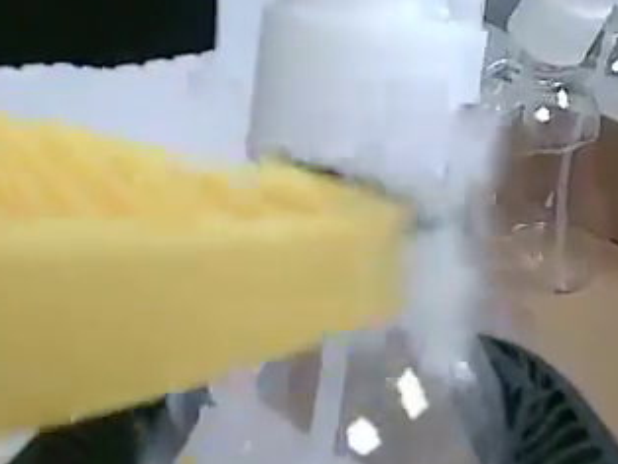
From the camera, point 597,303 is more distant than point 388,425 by 21 cm.
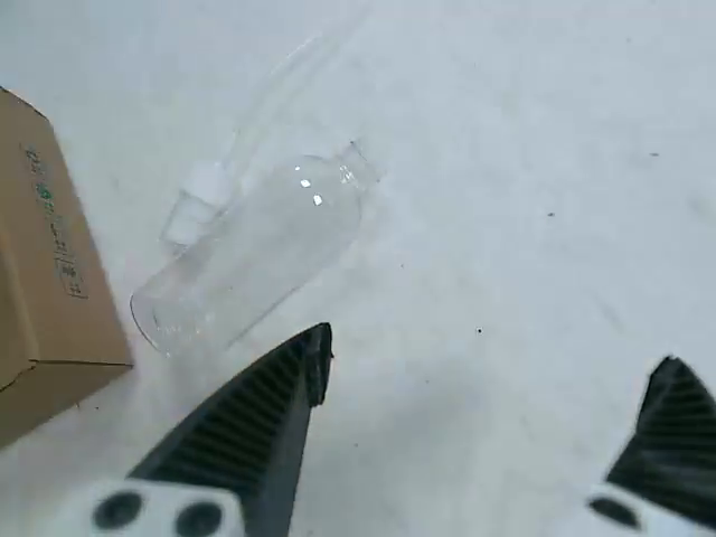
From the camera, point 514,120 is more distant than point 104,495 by 14 cm.
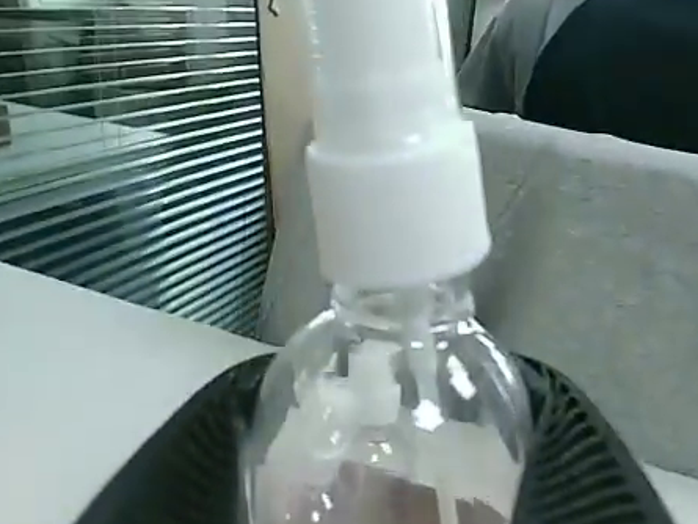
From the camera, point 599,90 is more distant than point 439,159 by 55 cm.
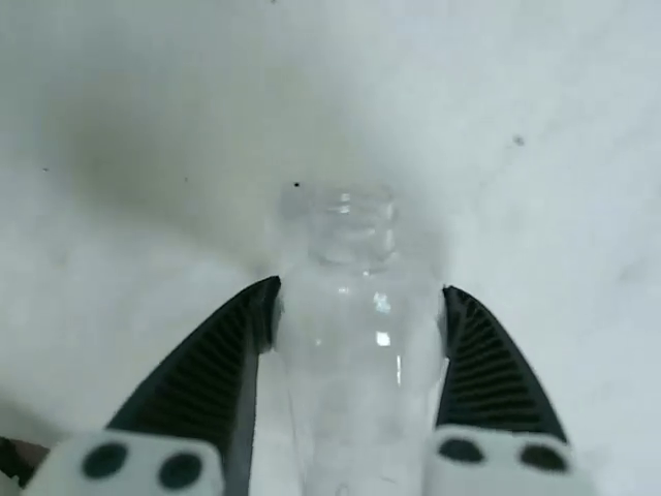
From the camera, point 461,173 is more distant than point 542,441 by 5 cm.
